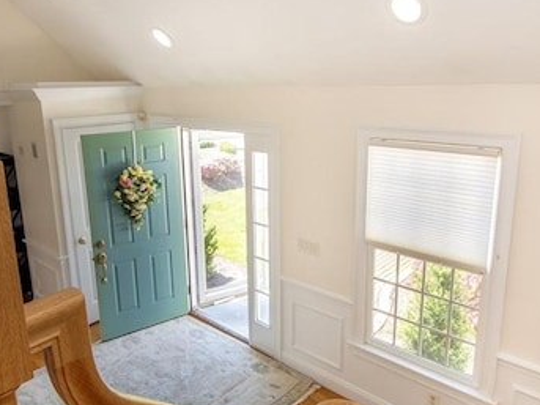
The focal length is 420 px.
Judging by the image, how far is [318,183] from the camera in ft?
10.2

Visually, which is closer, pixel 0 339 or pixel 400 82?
pixel 0 339

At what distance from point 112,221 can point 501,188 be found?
3149 millimetres

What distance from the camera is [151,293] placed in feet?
14.1

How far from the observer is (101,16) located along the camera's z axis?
305cm

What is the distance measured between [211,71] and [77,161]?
1.55m

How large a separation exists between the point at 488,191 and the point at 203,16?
6.68ft

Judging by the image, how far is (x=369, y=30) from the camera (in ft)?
7.16

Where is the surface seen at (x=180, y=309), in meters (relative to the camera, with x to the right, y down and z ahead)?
(-0.95, 1.09, 4.54)

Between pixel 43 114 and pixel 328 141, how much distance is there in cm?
246

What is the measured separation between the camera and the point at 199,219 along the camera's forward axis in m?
4.55

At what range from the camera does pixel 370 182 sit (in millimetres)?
2834

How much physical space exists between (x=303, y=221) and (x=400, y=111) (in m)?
1.17

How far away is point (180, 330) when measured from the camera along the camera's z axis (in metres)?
4.29

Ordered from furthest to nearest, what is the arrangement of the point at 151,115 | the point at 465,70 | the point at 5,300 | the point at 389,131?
the point at 151,115, the point at 389,131, the point at 465,70, the point at 5,300

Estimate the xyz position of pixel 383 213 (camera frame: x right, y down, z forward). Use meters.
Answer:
(0.75, 0.05, 2.84)

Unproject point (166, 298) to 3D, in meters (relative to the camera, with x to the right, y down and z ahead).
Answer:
(-1.07, 0.95, 4.40)

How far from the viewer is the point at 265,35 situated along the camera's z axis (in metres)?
2.55

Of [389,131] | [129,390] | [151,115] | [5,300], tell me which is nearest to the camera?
[5,300]

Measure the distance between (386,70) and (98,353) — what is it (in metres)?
3.37

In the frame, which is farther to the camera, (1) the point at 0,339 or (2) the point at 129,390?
(2) the point at 129,390

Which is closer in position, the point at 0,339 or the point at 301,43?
the point at 0,339

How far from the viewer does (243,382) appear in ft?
11.7
